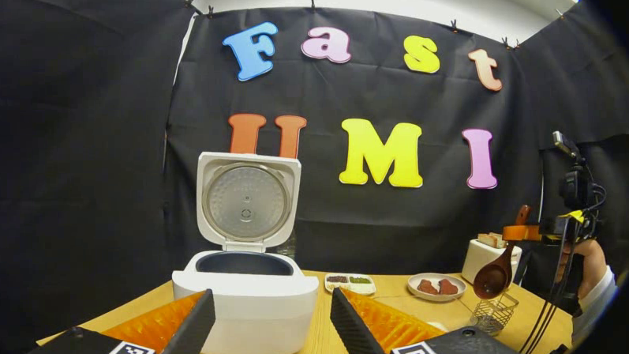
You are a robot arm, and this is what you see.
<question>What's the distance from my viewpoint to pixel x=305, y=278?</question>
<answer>33.6 cm.</answer>
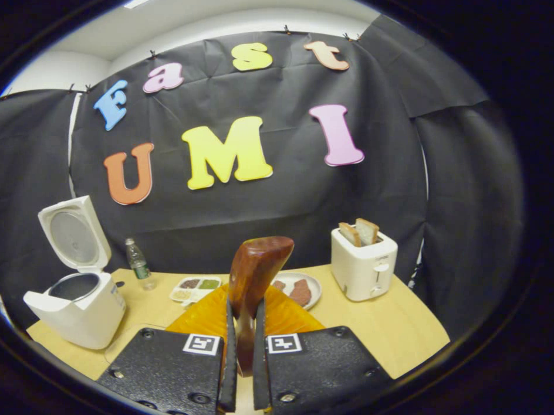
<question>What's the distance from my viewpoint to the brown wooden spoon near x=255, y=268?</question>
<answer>8.9 cm.</answer>
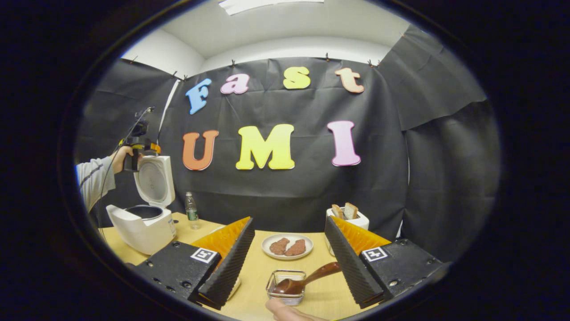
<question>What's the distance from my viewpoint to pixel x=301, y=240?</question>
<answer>51.6 cm.</answer>
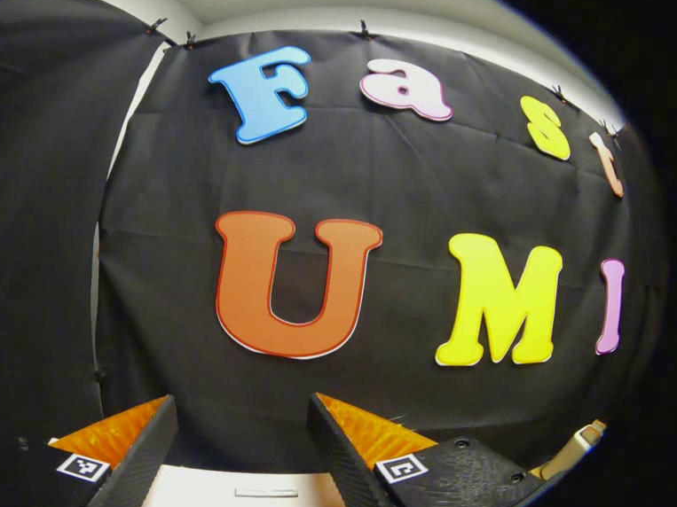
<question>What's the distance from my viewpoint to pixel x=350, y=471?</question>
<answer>7.6 cm.</answer>
